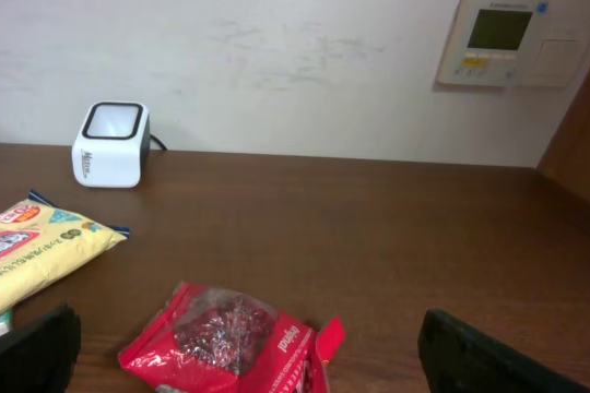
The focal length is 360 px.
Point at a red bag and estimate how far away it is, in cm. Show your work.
Pixel: (221, 345)
Edge pixels: (144, 332), (326, 362)
Size in the image = sqrt((326 - 144)**2 + (362 - 332)**2) = 184 px
Physical size ~ 12.9 cm
Distance from the camera = focal length * physical size / size in the image = 360 * 12.9 / 184 = 25.2 cm
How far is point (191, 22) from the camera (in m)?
0.527
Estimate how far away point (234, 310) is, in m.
0.273
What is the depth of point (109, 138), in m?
0.483
